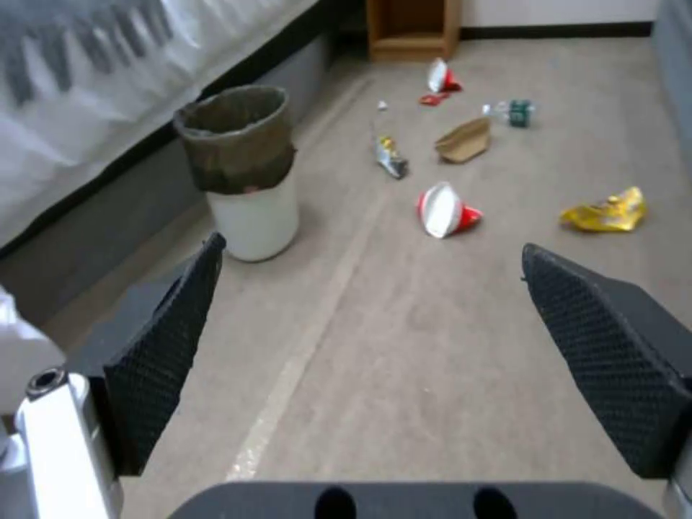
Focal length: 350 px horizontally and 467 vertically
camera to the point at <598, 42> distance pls 1.558 metres
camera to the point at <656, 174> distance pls 0.885 metres
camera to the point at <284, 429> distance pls 0.574 metres
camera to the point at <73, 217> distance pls 0.785 metres
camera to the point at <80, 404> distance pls 0.065 metres
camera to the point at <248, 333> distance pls 0.719 metres
